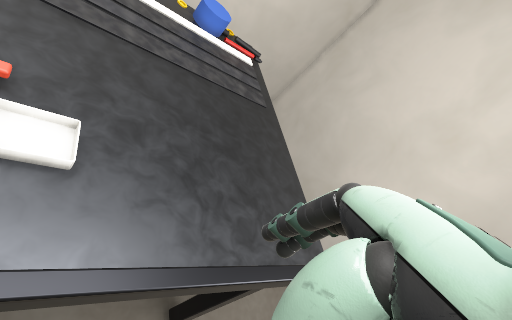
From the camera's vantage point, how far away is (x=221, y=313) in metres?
1.48

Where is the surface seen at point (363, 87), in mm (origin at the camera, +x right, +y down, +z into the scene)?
(775, -523, 2050)

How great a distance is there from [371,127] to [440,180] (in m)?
0.55

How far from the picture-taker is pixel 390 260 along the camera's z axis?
0.226 feet

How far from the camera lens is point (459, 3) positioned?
169.2 cm

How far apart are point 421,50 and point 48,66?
1.97 meters

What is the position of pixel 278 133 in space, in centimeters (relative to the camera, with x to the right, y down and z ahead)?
(9.0, -10.7, 114.4)

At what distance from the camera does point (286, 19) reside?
2.10m

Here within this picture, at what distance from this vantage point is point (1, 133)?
1.560 feet

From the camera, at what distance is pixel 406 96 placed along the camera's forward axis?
1.80 m

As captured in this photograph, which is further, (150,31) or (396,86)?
(396,86)

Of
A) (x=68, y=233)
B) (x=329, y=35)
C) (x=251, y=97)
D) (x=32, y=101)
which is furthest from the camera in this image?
(x=329, y=35)

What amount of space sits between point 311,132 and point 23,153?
204.4cm

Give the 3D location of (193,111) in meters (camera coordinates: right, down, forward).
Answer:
(-0.188, -0.146, 0.857)

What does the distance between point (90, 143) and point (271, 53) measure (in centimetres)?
198.8

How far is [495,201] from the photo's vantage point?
4.478 feet

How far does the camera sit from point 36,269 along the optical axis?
15.65 inches

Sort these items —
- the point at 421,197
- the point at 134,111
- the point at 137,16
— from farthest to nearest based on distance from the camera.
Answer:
the point at 421,197 > the point at 137,16 > the point at 134,111

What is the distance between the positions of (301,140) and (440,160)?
1.04 metres

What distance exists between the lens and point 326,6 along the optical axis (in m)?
2.09

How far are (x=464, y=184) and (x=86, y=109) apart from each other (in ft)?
5.57

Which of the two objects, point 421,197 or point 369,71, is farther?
point 369,71

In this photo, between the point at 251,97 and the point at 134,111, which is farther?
the point at 251,97
